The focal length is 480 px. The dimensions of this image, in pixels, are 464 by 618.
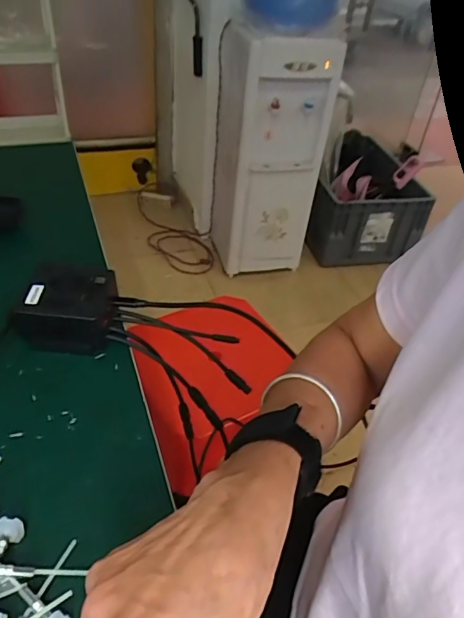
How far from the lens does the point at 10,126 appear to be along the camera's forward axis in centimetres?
200.8

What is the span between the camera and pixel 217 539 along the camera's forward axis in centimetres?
22.4

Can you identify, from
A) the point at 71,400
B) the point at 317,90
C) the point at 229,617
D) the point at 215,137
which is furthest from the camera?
the point at 215,137

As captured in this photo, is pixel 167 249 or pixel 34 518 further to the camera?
pixel 167 249

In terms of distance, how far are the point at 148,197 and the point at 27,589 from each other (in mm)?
2189

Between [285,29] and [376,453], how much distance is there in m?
1.368

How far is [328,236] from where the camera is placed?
196.1 cm

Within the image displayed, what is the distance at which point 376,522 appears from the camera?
273 mm

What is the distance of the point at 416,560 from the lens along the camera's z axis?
247 mm

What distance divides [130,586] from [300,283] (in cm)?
182.8

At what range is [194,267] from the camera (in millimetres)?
1982

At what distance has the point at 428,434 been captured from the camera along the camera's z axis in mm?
258

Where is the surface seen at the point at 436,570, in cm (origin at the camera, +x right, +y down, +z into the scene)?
(10.0, 12.8, 23.6)

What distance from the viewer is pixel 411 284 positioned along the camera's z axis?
32.5cm

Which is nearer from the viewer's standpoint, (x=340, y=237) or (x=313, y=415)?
(x=313, y=415)

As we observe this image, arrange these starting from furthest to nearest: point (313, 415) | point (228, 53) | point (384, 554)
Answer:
point (228, 53), point (313, 415), point (384, 554)

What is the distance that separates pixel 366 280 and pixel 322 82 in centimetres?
85.3

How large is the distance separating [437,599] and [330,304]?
1804 millimetres

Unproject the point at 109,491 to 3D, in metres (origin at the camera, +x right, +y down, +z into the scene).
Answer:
(-0.093, 0.138, 0.367)

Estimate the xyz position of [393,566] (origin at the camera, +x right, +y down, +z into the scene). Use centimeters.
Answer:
(8.6, 13.7, 25.8)

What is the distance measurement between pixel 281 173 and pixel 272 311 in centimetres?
54.0

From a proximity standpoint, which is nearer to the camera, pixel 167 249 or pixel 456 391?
pixel 456 391

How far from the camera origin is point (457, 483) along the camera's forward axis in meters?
0.239
